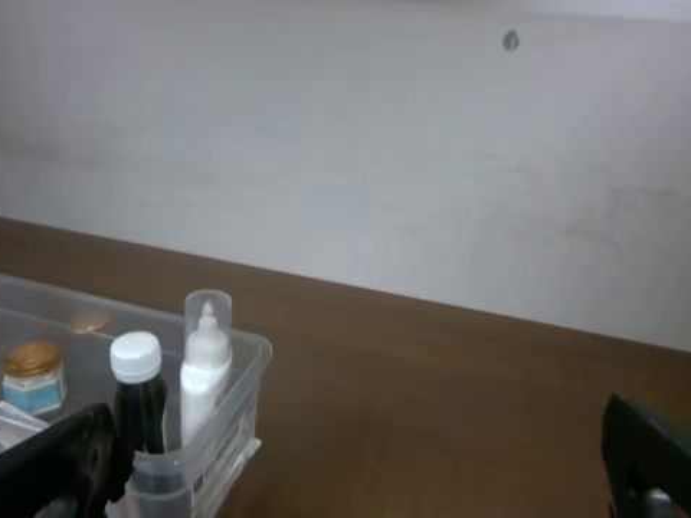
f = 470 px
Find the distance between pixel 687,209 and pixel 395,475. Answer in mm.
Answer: In the real scene, pixel 687,209 and pixel 395,475 are separated by 452 millimetres, point to point.
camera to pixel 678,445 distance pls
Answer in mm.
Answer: Pixel 678,445 lies at roughly 72 millimetres from the camera.
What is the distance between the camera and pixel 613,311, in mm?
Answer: The camera sees pixel 613,311 at a depth of 599 millimetres.
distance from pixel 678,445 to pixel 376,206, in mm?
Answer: Pixel 376,206 lies at a distance from pixel 678,445 of about 567 millimetres.
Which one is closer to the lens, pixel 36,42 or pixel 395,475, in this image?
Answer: Weighing pixel 36,42 against pixel 395,475 for camera distance, the nearer is pixel 395,475.
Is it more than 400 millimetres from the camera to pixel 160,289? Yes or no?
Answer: yes
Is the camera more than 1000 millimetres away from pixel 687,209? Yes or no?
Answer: no
